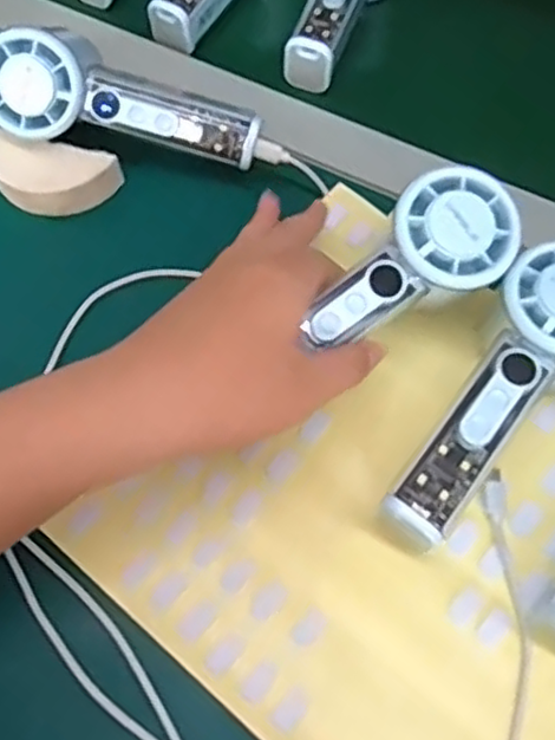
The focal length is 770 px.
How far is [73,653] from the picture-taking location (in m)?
0.330

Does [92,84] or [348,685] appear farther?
[92,84]

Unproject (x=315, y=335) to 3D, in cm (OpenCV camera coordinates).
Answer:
(1.7, -1.6, 34.2)

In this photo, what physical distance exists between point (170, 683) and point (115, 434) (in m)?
0.116

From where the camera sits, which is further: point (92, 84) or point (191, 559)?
point (92, 84)

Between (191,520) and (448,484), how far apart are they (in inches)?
4.53

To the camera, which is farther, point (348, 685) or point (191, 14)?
point (191, 14)

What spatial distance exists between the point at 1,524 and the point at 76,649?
7.6 centimetres

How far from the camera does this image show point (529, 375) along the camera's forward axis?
0.340 m

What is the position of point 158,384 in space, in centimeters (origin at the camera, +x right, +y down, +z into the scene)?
(-4.5, 0.5, 29.1)

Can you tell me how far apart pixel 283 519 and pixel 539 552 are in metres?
0.115

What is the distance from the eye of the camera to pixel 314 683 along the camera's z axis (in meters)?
0.323

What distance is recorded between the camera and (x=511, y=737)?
12.59 inches

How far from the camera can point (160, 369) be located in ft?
0.962

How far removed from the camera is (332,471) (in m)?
0.363

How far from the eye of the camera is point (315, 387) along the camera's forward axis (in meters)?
0.324

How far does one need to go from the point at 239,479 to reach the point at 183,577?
0.162 feet

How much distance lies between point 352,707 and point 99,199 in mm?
292

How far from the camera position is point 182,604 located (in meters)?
0.339

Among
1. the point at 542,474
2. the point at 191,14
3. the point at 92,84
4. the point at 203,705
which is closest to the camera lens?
the point at 203,705

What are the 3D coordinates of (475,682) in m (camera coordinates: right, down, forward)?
(0.081, 0.127, 0.327)

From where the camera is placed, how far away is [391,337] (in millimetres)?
406

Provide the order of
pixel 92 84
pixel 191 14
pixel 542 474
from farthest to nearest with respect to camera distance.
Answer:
pixel 191 14
pixel 92 84
pixel 542 474
